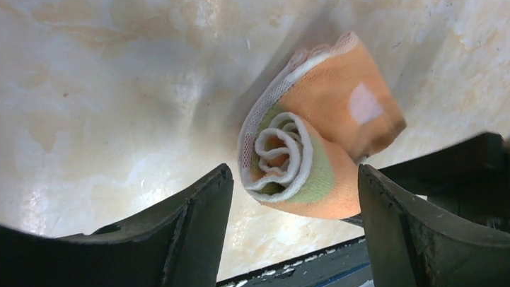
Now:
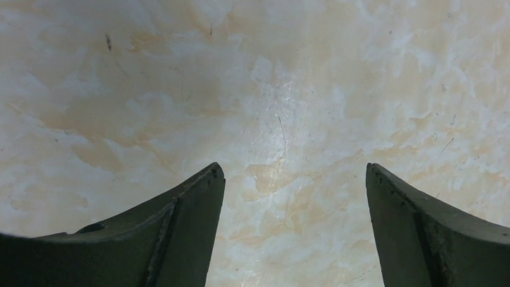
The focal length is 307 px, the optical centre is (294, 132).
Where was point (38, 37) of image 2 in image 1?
out of view
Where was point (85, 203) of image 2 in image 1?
out of view
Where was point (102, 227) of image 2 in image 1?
on the gripper
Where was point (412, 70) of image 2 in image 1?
out of view
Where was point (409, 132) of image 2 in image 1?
out of view
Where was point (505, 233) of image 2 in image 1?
on the gripper
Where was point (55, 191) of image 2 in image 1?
out of view
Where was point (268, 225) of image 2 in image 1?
[130, 13]
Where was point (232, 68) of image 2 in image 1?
out of view
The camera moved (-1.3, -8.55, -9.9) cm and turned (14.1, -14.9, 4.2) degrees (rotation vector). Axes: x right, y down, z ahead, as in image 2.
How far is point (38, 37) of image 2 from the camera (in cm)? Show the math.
Same point in image 1: out of view, so can't triangulate
Depth by eye ≈ 15.4 cm
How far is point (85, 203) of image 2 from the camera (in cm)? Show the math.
Same point in image 1: out of view, so can't triangulate
Depth by eye ≈ 18.5 cm
